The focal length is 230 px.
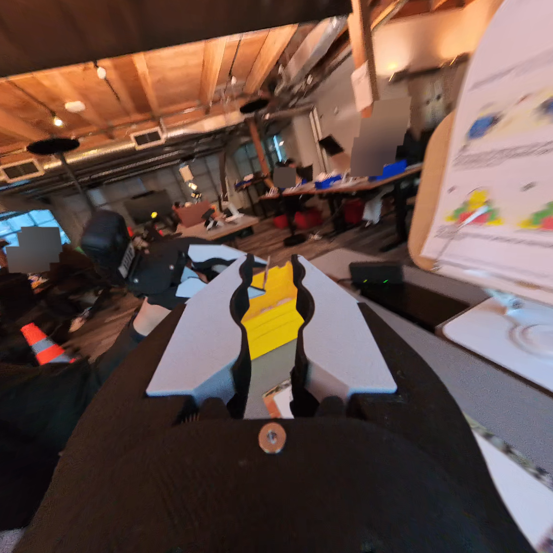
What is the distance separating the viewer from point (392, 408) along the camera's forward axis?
0.194ft

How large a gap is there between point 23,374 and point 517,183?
28.45 inches

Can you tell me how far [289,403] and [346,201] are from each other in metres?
3.645

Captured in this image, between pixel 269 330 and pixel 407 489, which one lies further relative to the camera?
pixel 269 330

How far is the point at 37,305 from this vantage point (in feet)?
7.331

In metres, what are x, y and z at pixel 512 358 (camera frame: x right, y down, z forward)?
(0.336, 0.117, 0.330)

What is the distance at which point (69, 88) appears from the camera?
370.5 centimetres

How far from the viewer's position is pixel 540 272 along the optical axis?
0.249m

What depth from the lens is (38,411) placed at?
1.133 feet

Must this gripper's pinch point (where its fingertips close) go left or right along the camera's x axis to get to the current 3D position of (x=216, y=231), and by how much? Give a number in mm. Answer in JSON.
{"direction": "left", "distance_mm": 477}

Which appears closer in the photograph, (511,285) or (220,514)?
(220,514)

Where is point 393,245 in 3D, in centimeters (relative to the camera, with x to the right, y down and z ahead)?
(122.2, -32.7, 242.8)

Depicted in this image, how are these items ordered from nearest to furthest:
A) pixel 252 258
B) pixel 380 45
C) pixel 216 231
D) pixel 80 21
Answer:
pixel 252 258
pixel 216 231
pixel 80 21
pixel 380 45

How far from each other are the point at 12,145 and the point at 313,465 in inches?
313.37

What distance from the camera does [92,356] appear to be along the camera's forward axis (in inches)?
92.19

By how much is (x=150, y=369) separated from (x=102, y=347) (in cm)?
309.2

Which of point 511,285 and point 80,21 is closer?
point 511,285

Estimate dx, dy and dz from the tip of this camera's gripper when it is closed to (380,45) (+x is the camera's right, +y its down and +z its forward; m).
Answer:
(2.148, -4.772, 4.657)

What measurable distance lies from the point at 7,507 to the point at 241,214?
223.3 centimetres

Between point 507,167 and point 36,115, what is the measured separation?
7.010m

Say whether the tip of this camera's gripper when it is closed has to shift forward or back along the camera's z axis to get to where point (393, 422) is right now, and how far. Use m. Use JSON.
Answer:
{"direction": "back", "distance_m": 0.097}

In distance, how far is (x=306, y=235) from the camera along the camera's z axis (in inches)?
148.21

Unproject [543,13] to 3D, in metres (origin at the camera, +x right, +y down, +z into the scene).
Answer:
(0.284, -0.279, 0.246)

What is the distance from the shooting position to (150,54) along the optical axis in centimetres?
393.8

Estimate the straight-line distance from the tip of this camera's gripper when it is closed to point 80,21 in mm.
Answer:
3400

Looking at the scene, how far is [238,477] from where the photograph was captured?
0.045 metres

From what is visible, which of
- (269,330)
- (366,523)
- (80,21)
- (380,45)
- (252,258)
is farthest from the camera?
(380,45)
